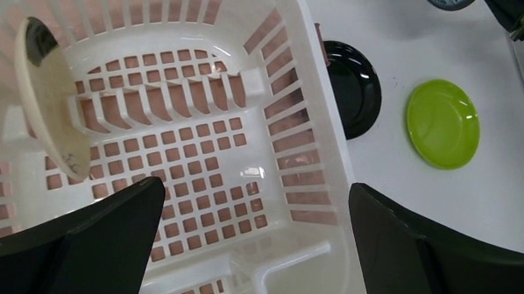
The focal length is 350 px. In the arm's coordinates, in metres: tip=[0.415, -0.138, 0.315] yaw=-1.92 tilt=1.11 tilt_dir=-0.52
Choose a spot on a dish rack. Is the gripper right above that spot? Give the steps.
Dish rack: at (185, 33)
Spot straight below the gripper: (186, 206)
Error right in the picture: about -0.015 m
Error up in the picture: about 0.217 m
Picture right, in the arm's axes = (cos(yaw), sin(yaw)) = (cos(-1.92), sin(-1.92)) = (-0.342, -0.940)
Picture up, in the arm's axes = (-sin(yaw), cos(yaw)) = (0.940, -0.342)
Move = error right * picture right + error up * picture up = -0.015 * (-0.342, -0.940) + 0.217 * (0.940, -0.342) = (0.209, -0.060) m
Target = tip + move = (0.415, -0.138) + (0.209, -0.060) = (0.624, -0.198) m
Distance to move = sqrt(0.209^2 + (-0.060)^2) = 0.217 m
Lined up (within 0.02 m)? 0.217 >= 0.02, so no
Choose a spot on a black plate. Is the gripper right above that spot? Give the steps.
Black plate: at (354, 81)
Spot straight below the gripper: (186, 206)
Error right in the picture: about 0.238 m
Error up in the picture: about 0.191 m
Picture right, in the arm's axes = (cos(yaw), sin(yaw)) = (cos(-1.92), sin(-1.92)) = (-0.342, -0.940)
Picture up, in the arm's axes = (-sin(yaw), cos(yaw)) = (0.940, -0.342)
Move = error right * picture right + error up * picture up = 0.238 * (-0.342, -0.940) + 0.191 * (0.940, -0.342) = (0.098, -0.289) m
Target = tip + move = (0.415, -0.138) + (0.098, -0.289) = (0.513, -0.427) m
Distance to move = sqrt(0.098^2 + (-0.289)^2) = 0.305 m
Lined up (within 0.02 m)? 0.305 >= 0.02, so no
